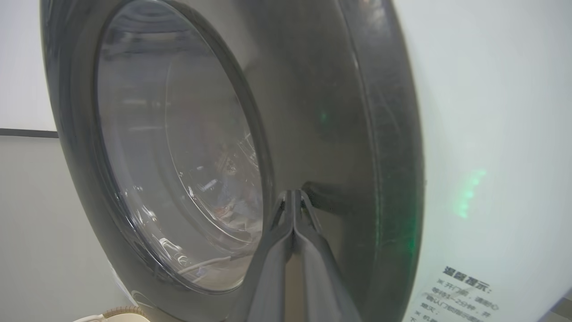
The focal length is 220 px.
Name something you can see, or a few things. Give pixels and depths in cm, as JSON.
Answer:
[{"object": "printed notice", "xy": [460, 290], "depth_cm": 8.6}]

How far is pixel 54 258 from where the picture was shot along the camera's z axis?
1.796 feet

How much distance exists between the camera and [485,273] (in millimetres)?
83

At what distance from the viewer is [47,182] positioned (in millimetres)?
805

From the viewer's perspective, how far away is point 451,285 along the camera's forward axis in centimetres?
8.7

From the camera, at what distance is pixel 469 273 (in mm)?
84
